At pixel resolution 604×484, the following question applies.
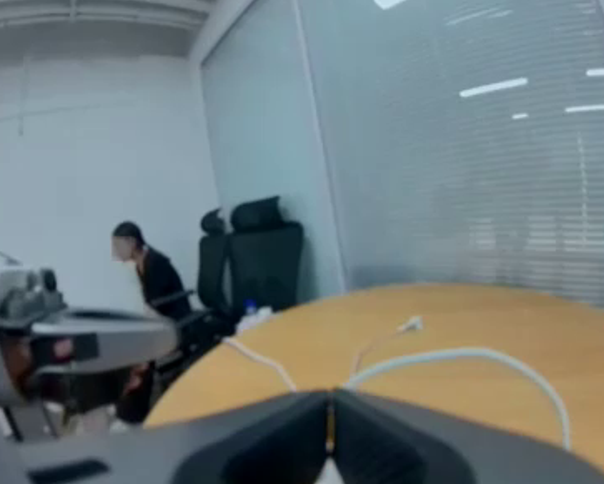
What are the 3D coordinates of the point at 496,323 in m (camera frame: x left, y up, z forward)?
(-0.433, -0.176, 0.443)

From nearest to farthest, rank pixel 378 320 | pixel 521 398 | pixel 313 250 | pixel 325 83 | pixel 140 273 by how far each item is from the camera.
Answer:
pixel 521 398 → pixel 378 320 → pixel 325 83 → pixel 313 250 → pixel 140 273

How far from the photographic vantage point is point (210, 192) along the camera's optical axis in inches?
76.08

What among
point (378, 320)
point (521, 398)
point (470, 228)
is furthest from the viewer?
point (470, 228)

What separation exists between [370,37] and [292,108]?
486mm

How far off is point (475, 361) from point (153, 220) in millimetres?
2020

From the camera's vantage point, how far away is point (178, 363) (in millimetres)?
1638

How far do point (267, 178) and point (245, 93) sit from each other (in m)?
0.550

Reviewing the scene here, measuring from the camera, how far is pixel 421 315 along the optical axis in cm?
56.8

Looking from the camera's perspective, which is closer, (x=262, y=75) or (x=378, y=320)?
(x=378, y=320)

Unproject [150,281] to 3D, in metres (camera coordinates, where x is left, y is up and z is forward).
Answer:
(0.888, -0.216, 1.355)

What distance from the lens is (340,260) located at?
3.671 feet

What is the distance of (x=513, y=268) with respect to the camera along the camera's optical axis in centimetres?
60.4

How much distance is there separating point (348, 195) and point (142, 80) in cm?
193.9

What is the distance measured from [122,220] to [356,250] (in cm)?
162.5

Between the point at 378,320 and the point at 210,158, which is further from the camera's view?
the point at 210,158

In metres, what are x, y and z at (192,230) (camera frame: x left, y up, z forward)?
(0.863, 0.100, 1.920)

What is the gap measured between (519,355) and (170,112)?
2.422m

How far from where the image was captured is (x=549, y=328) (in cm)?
36.2

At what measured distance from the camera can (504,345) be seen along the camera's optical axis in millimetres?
364

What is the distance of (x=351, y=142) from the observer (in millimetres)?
958

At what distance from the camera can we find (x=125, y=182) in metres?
1.630

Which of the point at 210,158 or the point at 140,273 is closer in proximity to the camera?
the point at 140,273
